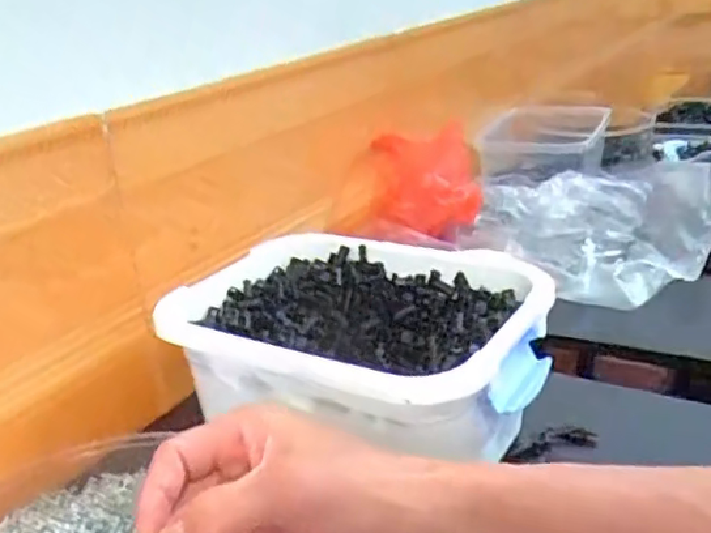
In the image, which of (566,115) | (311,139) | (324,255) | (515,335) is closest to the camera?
(515,335)

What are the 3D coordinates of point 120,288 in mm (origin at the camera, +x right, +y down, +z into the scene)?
(-184, 17, 577)

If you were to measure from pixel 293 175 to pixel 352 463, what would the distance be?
47.0cm

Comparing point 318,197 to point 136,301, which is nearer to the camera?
point 136,301

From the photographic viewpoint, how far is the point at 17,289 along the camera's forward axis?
19.98 inches

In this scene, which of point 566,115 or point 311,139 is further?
point 566,115

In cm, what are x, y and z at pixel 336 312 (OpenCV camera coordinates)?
(-1.5, 3.7, 58.4)

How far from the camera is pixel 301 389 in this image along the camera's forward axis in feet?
1.517

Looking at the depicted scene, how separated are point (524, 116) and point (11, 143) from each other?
0.912m

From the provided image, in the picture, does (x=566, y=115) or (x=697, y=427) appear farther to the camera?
(x=566, y=115)

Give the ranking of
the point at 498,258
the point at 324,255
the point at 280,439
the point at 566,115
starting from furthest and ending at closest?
the point at 566,115
the point at 324,255
the point at 498,258
the point at 280,439

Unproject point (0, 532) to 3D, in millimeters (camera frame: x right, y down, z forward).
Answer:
(-229, 172, 476)

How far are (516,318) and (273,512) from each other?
246 millimetres

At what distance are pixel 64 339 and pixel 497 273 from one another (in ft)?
1.064

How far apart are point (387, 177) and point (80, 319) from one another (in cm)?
39.9

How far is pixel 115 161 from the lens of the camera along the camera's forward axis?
1.828ft

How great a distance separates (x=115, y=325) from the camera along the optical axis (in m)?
0.580

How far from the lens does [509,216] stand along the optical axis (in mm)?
894

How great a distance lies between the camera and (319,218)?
809 mm

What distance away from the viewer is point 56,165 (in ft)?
1.670

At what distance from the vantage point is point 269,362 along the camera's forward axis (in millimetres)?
457

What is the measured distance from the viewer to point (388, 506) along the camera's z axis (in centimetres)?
32.4

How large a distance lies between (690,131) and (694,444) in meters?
1.219
